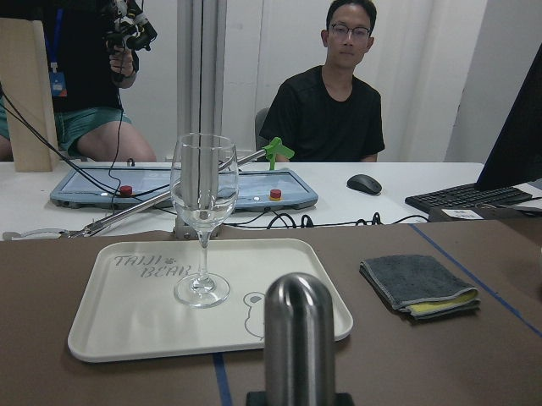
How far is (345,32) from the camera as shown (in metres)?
1.458

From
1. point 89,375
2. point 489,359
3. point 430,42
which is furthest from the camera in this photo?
point 430,42

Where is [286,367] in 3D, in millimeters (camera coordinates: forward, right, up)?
(115, 4, -47)

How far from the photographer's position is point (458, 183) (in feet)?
4.441

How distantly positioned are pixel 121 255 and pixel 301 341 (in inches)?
19.59

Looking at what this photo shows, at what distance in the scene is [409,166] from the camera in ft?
4.943

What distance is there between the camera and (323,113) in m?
1.572

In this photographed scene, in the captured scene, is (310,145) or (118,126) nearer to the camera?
(118,126)

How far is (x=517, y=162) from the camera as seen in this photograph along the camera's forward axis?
86.9cm

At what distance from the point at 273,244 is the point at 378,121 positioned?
1.225 m

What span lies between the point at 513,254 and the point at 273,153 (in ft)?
2.414

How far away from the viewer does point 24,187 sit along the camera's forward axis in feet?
3.335

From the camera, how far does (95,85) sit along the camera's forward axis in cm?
147.0

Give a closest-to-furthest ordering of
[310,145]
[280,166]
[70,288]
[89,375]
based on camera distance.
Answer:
[89,375]
[70,288]
[280,166]
[310,145]

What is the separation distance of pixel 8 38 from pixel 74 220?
1.704 feet

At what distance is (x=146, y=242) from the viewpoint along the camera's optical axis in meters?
0.578

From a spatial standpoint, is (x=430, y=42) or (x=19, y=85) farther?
(x=430, y=42)

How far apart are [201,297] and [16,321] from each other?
0.660ft

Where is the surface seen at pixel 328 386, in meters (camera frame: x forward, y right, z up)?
(0.114, 0.016, -0.053)

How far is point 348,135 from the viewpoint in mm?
1629

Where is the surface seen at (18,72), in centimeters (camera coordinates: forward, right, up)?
(102.2, -66.1, 34.8)

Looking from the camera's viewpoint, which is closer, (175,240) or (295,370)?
(295,370)

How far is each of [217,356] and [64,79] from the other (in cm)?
137.4
